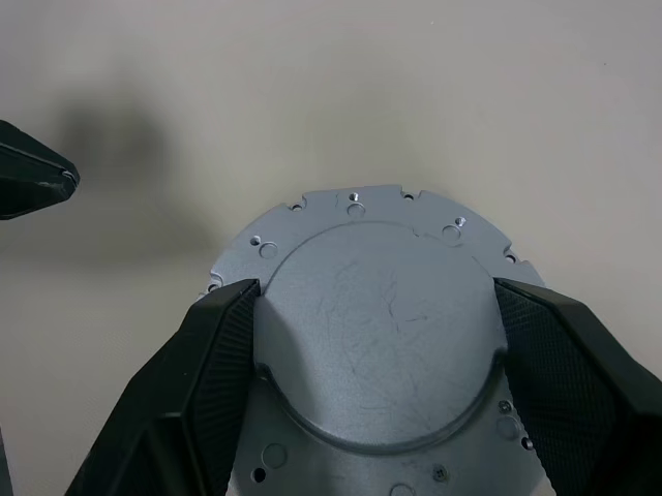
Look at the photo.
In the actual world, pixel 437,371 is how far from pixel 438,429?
11 mm
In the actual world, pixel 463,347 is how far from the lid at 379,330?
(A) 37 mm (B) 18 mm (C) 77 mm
(B) 18 mm
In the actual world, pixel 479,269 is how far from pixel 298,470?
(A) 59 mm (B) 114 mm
(A) 59 mm
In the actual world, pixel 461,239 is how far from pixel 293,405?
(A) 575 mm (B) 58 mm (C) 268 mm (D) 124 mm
(B) 58 mm
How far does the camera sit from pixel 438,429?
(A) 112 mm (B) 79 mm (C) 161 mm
(B) 79 mm
